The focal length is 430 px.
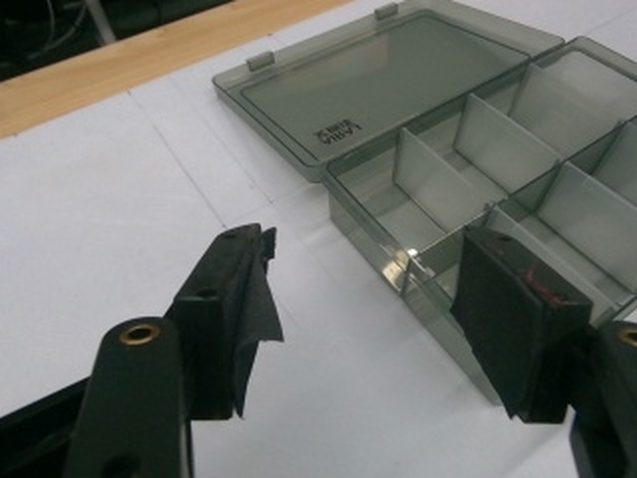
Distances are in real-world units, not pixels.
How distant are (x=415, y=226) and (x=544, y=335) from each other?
0.168 meters

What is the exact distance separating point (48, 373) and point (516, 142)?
25.7cm

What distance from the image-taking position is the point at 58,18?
5.048 ft

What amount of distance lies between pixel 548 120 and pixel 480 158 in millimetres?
49

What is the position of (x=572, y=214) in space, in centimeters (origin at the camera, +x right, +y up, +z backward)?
(12.8, 1.3, -21.7)

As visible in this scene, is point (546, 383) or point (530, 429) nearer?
point (546, 383)

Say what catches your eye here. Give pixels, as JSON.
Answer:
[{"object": "box", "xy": [532, 170]}]

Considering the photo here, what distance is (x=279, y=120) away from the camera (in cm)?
28.4

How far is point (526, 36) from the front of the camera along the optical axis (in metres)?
0.340

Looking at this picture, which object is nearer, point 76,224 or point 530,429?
point 530,429

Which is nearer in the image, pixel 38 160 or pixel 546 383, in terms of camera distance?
pixel 546 383

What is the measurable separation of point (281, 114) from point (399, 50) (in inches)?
4.55

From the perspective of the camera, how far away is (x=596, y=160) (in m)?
0.235

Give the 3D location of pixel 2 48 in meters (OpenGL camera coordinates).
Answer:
(-1.064, 0.642, -1.447)

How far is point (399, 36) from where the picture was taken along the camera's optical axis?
342 mm

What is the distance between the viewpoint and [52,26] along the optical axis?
59.50 inches

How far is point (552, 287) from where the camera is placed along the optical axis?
0.076 m

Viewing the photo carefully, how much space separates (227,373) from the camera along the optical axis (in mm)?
77
